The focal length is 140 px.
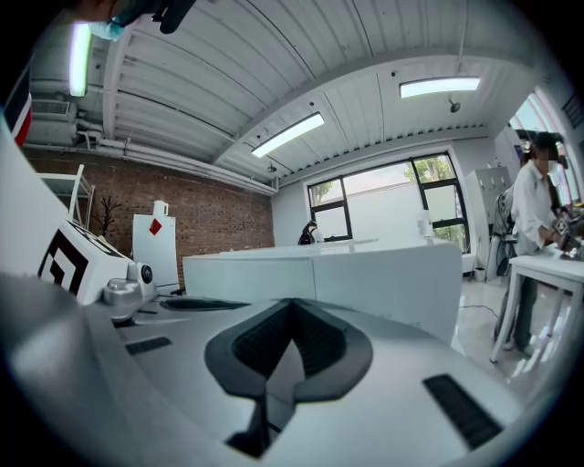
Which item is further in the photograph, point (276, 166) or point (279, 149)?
point (276, 166)

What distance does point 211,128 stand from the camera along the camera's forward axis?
1571 mm

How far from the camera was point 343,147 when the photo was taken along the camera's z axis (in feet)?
8.353

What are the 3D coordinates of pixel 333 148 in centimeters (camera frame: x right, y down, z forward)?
(86.5, -172.3, 257.4)

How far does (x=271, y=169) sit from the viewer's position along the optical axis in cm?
251.7

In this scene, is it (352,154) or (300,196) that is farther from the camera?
(300,196)

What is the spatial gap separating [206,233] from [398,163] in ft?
14.029

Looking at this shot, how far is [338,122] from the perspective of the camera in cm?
188.4

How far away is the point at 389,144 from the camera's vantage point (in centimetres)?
222.8

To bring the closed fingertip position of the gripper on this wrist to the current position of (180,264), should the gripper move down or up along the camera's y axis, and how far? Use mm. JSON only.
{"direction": "down", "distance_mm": 519}

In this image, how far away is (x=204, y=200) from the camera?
243.5 centimetres

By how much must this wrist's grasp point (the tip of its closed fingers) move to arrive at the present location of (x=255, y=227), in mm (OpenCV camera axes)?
(-908, -124, 3307)

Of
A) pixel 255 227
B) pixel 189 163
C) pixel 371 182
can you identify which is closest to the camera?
pixel 189 163

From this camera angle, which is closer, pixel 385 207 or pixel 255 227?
pixel 385 207

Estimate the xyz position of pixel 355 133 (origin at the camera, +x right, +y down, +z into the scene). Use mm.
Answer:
(1180, -1808, 2129)

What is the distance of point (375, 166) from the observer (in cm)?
270.5

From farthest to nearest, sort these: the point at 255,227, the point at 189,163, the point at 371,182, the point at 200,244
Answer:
the point at 255,227
the point at 371,182
the point at 200,244
the point at 189,163

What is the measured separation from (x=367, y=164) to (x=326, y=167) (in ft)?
3.073

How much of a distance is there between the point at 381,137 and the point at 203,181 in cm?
371.0

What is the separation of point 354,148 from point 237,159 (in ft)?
8.172

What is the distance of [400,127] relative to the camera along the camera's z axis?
1.813m

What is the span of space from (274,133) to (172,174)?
1.956 metres

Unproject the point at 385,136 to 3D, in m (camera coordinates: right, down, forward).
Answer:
(1.860, -1.877, 2.118)

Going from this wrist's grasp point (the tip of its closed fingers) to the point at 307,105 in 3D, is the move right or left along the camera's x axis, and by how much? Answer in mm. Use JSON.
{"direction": "right", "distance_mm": 217}

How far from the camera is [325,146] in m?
2.506

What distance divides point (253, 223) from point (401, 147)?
3779mm

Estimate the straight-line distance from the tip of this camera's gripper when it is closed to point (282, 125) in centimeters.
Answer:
250.1
